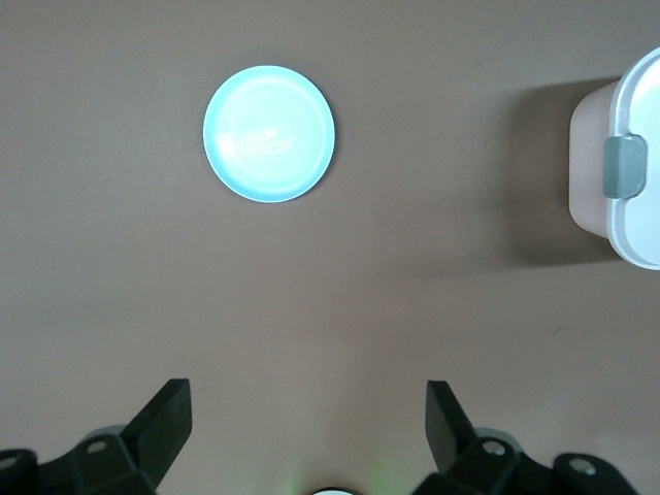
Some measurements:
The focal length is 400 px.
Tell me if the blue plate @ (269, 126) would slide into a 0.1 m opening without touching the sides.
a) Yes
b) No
b
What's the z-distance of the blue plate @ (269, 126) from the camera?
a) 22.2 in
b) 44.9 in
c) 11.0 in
a
